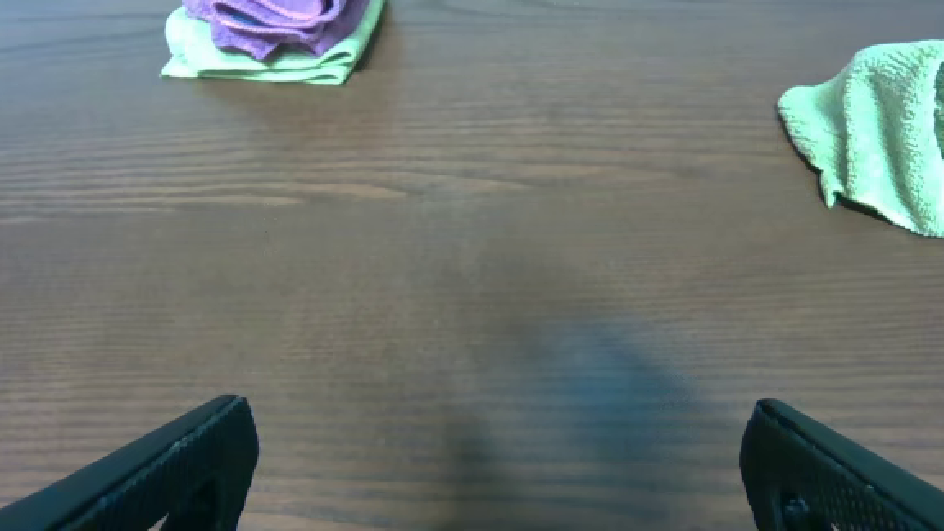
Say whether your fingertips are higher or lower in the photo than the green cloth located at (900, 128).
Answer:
lower
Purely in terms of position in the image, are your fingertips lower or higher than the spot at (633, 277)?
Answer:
lower
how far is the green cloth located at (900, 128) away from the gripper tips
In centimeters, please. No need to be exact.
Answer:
29 cm
